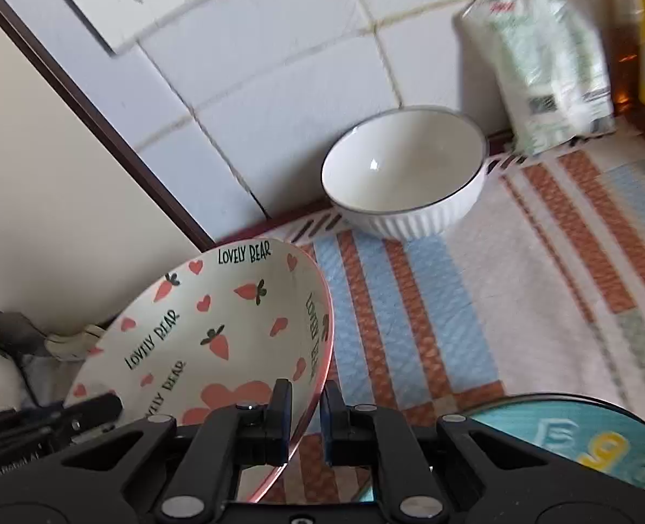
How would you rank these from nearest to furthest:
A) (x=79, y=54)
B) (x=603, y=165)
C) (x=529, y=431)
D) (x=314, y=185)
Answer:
(x=529, y=431), (x=79, y=54), (x=603, y=165), (x=314, y=185)

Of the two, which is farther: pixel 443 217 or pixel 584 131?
pixel 584 131

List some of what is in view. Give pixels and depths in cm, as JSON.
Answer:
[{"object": "white bowl", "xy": [401, 170], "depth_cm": 30.9}, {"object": "tiled wall", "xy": [307, 60], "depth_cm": 27.5}, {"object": "striped bench mat", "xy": [524, 291], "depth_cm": 23.9}]

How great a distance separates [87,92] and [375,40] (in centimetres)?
22.1

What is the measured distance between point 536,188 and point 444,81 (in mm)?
113

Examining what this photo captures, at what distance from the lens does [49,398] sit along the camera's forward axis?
0.36 m

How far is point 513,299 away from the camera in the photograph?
0.783 ft

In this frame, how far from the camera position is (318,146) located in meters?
0.33

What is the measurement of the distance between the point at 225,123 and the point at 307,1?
117 millimetres

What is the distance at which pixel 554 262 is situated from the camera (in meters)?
0.24

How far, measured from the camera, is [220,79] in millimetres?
275

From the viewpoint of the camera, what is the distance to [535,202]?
0.27 metres

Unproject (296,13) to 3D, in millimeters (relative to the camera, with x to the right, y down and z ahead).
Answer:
(-16, -177, 246)

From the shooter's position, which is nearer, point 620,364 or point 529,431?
point 529,431

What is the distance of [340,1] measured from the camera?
0.796 feet

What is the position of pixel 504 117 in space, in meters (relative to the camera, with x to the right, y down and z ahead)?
(0.166, -0.134, 0.325)

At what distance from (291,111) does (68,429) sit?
0.27 m

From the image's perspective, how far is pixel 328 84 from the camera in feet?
0.96
